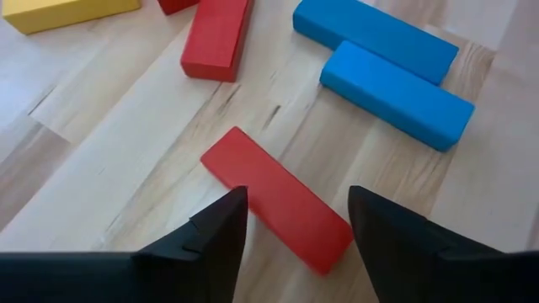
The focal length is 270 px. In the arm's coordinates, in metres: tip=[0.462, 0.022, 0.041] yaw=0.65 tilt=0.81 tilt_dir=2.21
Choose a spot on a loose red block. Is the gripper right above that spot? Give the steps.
Loose red block: pixel (274, 197)
Spot straight below the gripper: (294, 211)
Gap right in the image ≈ -0.010 m
Gap up in the image ≈ 0.007 m
Image right, in the arm's axes = (cos(yaw), sin(yaw)) = (cos(0.65), sin(0.65)) = (0.796, 0.605)
Image up, in the arm's axes = (-sin(yaw), cos(yaw)) = (-0.605, 0.796)
Move = gap right × image right + gap up × image up = -0.010 × (0.796, 0.605) + 0.007 × (-0.605, 0.796) = (-0.012, 0.000) m
Goal = tip + move = (0.462, 0.022) + (-0.012, 0.000) = (0.450, 0.022) m
Length of the move = √((-0.012)² + 0.000²) = 0.012 m
Lined up (within 0.02 m)? 0.012 < 0.02, so yes
